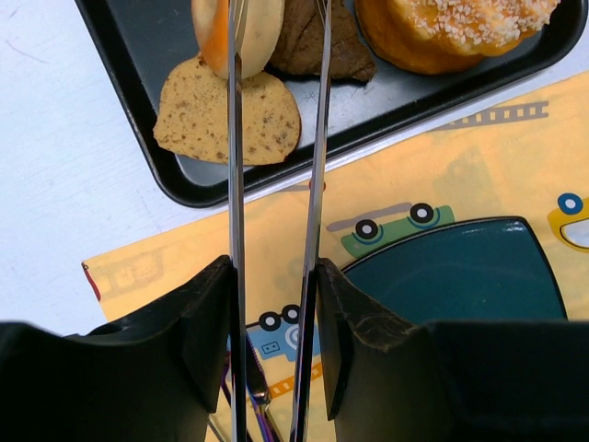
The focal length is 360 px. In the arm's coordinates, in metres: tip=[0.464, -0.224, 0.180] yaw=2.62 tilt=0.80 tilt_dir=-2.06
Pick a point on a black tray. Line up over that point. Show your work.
Black tray: at (142, 37)
Spot straight below the gripper: (291, 227)
Gap right in the picture: about -0.123 m
Gap up in the picture: about 0.159 m
Picture right, in the arm's axes = (cos(yaw), sin(yaw)) = (cos(2.62), sin(2.62)) = (-0.867, 0.498)
Picture up, in the arm's axes = (-sin(yaw), cos(yaw)) = (-0.498, -0.867)
Move = gap right * picture right + gap up * picture up = -0.123 * (-0.867, 0.498) + 0.159 * (-0.498, -0.867) = (0.027, -0.199) m
Target = tip + move = (0.464, -0.224) + (0.027, -0.199) = (0.491, -0.423) m
Length of the move = sqrt(0.027^2 + (-0.199)^2) = 0.201 m
Lined up already (within 0.02 m)? 0.201 >= 0.02, so no
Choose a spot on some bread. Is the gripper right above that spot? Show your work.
Bread: at (190, 126)
Spot straight below the gripper: (291, 227)
Gap right in the picture: about -0.078 m
Gap up in the picture: about 0.081 m
Picture right, in the arm's axes = (cos(yaw), sin(yaw)) = (cos(2.62), sin(2.62)) = (-0.867, 0.498)
Picture up, in the arm's axes = (-sin(yaw), cos(yaw)) = (-0.498, -0.867)
Move = gap right * picture right + gap up * picture up = -0.078 * (-0.867, 0.498) + 0.081 * (-0.498, -0.867) = (0.027, -0.109) m
Target = tip + move = (0.464, -0.224) + (0.027, -0.109) = (0.491, -0.333) m
Length of the move = sqrt(0.027^2 + (-0.109)^2) = 0.112 m
Lined up (within 0.02 m)? 0.112 >= 0.02, so no
